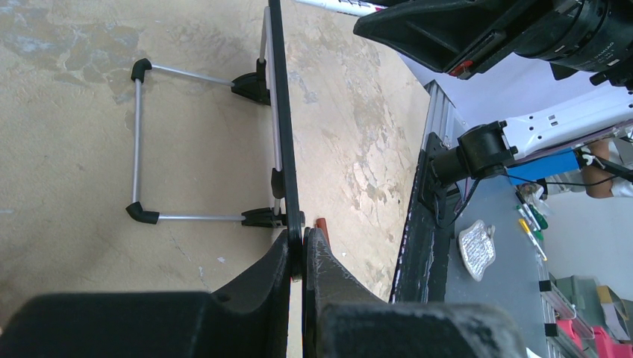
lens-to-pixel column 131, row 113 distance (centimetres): 29
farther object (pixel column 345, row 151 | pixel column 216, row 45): pixel column 345, row 151
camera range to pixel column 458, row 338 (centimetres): 3
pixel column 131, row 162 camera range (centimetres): 28
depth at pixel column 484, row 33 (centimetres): 22
